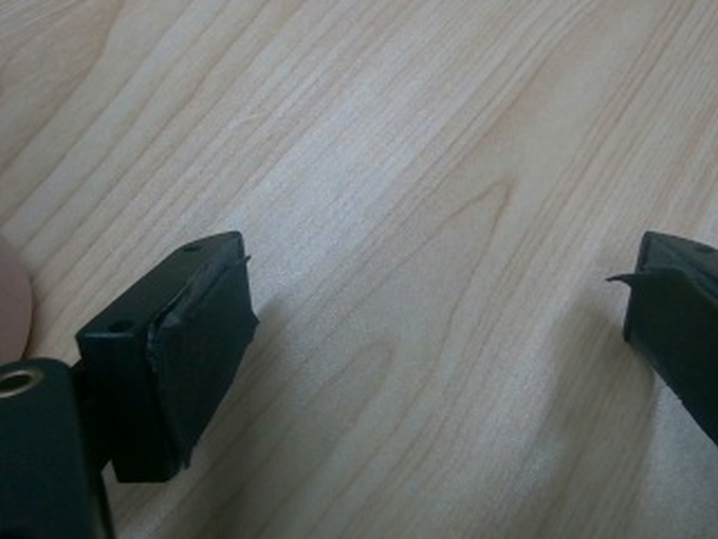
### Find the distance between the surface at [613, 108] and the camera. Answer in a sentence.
I'd say 4.8 in.

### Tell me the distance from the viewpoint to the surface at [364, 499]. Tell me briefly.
Depth: 3.5 in.

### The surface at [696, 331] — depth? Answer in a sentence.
It's roughly 2.7 in from the lens.

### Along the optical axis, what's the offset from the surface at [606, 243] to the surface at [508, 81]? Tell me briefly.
Roughly 0.9 in.

